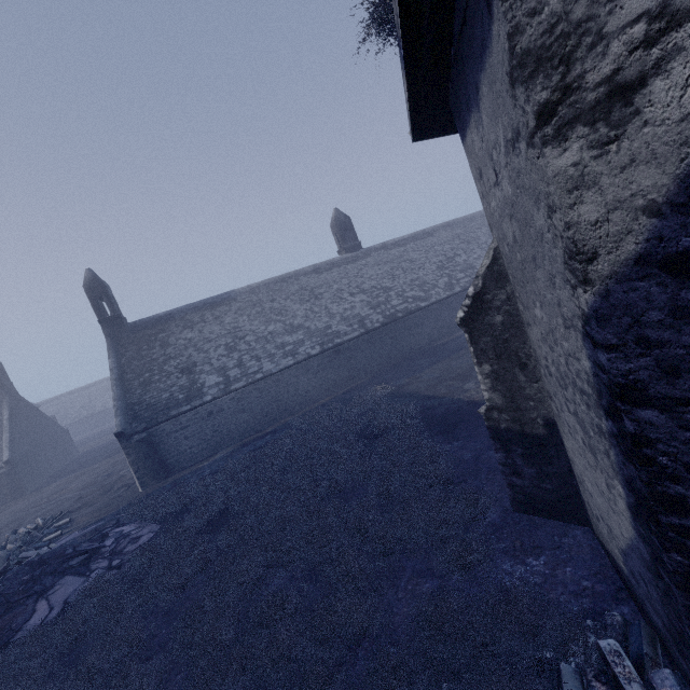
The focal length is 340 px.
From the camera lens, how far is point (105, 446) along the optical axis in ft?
126

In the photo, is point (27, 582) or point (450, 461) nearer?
point (450, 461)

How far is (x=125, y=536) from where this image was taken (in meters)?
12.3

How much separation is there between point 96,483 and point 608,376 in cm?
2873

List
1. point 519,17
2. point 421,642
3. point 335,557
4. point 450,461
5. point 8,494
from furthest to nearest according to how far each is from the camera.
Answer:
point 8,494
point 450,461
point 335,557
point 421,642
point 519,17

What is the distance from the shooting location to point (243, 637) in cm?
592

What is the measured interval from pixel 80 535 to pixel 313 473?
10.3m

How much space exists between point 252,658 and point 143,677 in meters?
2.09

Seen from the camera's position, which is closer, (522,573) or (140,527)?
(522,573)

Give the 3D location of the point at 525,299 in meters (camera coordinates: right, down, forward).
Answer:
(2.49, -0.63, 4.75)

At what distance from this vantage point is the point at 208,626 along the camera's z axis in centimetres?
649

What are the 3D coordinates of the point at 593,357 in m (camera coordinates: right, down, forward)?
(2.11, 0.11, 2.93)

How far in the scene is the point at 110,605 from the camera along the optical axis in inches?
326

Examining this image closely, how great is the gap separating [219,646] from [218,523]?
5358 millimetres

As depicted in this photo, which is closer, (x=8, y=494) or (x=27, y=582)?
(x=27, y=582)

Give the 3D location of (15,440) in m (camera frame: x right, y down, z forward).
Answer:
(-28.46, 8.25, 29.81)

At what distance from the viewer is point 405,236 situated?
32.5 m

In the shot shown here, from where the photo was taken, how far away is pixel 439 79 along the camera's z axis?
14.2 feet

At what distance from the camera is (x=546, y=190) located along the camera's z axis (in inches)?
106

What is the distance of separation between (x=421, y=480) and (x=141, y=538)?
1015 cm

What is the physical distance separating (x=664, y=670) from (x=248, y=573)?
7157 mm

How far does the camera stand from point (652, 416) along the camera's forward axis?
252cm

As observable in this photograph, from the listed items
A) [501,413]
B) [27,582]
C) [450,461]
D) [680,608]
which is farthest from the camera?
[27,582]
